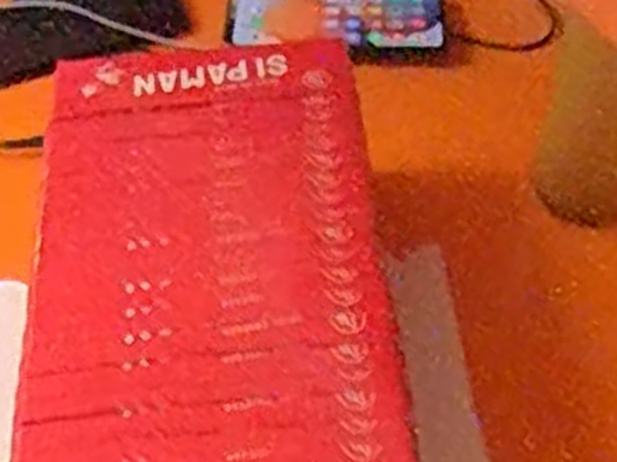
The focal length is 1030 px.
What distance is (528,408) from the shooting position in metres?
0.62

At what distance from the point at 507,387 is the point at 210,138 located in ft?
0.76

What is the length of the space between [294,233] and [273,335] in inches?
2.48

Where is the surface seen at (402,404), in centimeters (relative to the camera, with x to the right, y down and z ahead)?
(4.4, 8.1, 48.4)

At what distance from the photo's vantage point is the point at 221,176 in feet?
1.84

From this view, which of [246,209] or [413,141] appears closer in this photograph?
[246,209]

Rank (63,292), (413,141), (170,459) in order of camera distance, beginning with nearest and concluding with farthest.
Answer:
(170,459), (63,292), (413,141)

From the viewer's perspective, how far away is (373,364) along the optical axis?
0.49 m

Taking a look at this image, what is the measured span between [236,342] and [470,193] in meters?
0.25

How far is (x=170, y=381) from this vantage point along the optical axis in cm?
47.9

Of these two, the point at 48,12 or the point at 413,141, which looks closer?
the point at 413,141

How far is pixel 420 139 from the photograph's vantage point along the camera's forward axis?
722mm

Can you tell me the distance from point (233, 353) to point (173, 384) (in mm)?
32

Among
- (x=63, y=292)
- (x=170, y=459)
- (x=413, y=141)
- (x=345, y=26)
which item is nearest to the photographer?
(x=170, y=459)

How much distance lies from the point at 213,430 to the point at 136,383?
0.140 ft

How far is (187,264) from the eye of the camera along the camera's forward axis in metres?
0.52

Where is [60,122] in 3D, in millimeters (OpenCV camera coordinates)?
(-140, -61, 586)

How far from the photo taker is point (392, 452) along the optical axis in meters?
0.47

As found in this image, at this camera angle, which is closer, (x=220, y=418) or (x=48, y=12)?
(x=220, y=418)

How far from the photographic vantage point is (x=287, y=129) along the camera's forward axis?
58.4cm

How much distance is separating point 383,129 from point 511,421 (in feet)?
0.74

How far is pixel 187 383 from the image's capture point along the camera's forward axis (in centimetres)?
48.0

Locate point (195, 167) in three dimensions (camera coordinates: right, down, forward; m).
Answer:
(-0.062, -0.034, 0.566)
